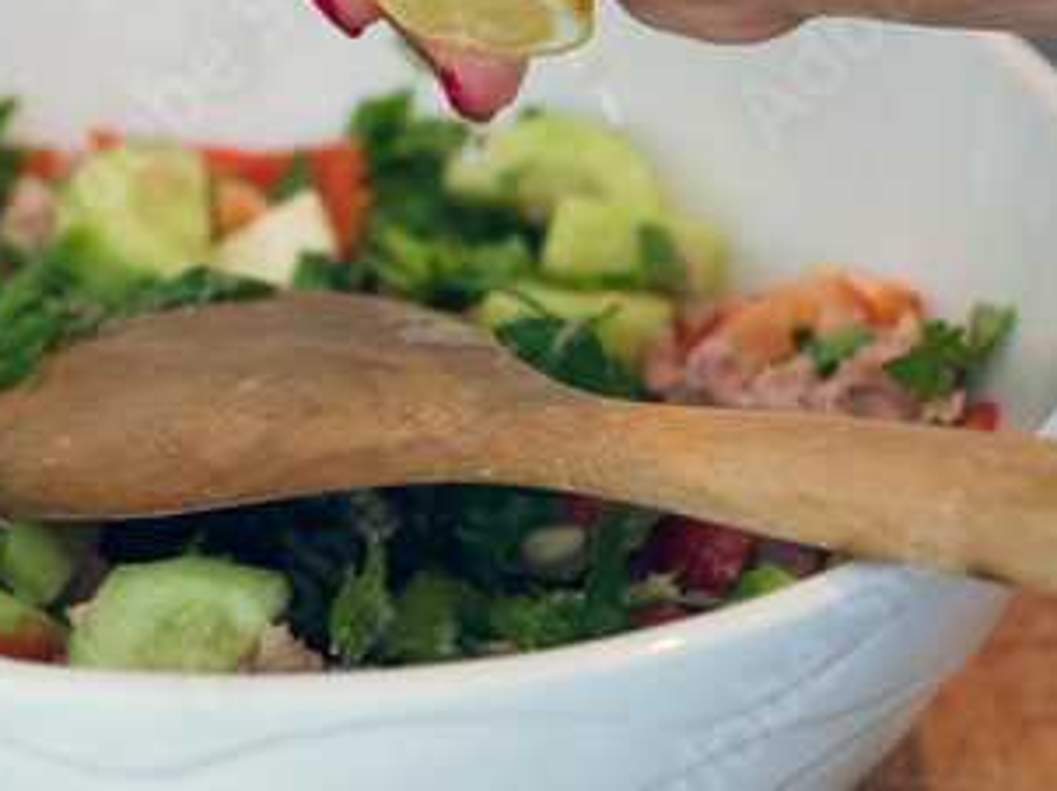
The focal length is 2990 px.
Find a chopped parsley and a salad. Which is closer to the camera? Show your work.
Chopped parsley: pixel (950, 351), depth ≈ 47.7 cm
Salad: pixel (159, 243), depth ≈ 54.2 cm
Compare the depths: 47.7 < 54.2
Closer to the camera: chopped parsley
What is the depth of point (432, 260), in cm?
53.9
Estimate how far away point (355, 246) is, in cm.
55.9
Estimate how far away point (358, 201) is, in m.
0.569
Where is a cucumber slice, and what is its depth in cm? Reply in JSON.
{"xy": [554, 166], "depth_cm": 55.7}
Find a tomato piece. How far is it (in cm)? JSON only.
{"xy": [320, 173], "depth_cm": 57.2}
